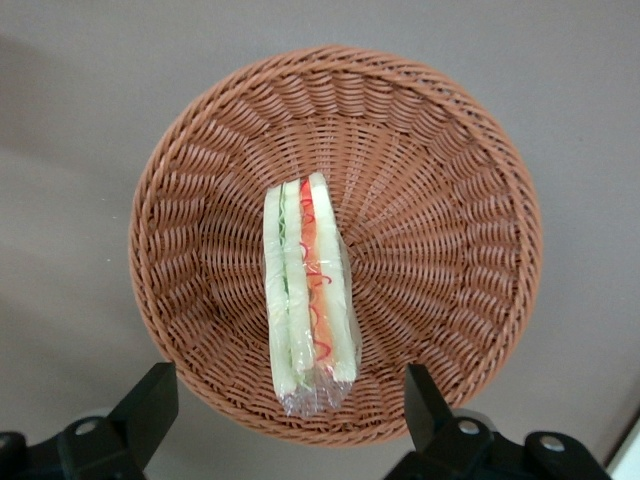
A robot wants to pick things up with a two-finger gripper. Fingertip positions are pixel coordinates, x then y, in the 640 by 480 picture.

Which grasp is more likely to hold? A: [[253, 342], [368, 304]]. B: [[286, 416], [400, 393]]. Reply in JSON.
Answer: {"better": "A", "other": "misses"}

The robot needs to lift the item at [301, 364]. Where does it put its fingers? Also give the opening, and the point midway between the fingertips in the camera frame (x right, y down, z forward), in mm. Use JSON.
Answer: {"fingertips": [[244, 315], [373, 289]], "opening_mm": 83, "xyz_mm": [-9, 36, 240]}

